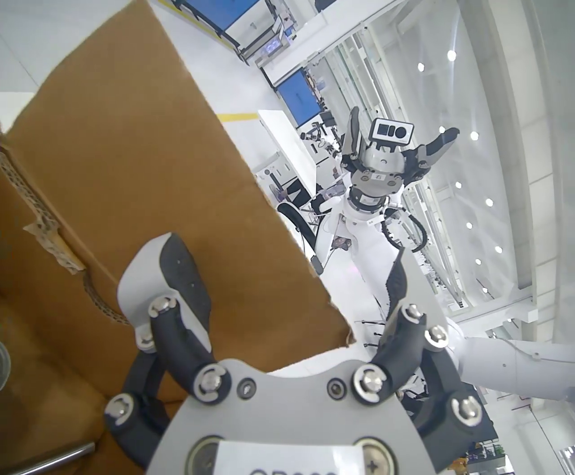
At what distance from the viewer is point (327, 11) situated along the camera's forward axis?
4.804m

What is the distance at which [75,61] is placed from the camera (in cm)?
9.0

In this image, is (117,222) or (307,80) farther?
(307,80)

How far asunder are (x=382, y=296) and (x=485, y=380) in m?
0.234

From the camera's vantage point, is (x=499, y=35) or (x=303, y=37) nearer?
(x=499, y=35)

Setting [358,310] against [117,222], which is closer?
[117,222]

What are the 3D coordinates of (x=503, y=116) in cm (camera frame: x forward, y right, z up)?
(448.3, 482.7, 279.0)

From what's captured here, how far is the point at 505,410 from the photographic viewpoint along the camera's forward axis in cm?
400.5

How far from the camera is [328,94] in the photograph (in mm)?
6246

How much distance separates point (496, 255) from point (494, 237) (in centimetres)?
58.0

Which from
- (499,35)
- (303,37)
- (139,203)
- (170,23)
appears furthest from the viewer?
(303,37)

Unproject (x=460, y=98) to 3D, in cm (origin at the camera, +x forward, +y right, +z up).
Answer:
(507.7, 422.0, 351.6)

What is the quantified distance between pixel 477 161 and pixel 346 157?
726.8 cm

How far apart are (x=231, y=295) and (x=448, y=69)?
7.500 m

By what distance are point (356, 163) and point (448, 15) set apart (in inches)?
290.68

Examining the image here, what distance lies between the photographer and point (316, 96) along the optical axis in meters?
5.990

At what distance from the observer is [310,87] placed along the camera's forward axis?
587.8 cm

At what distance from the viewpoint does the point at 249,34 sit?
3.933 meters

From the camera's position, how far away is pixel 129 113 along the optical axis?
9.7 centimetres

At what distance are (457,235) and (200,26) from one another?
25.614 feet

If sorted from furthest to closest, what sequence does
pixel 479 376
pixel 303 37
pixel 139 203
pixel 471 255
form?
pixel 471 255 > pixel 303 37 > pixel 479 376 > pixel 139 203

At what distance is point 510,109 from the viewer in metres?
4.233

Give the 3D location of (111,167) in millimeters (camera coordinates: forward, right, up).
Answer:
(104, -92, 36)
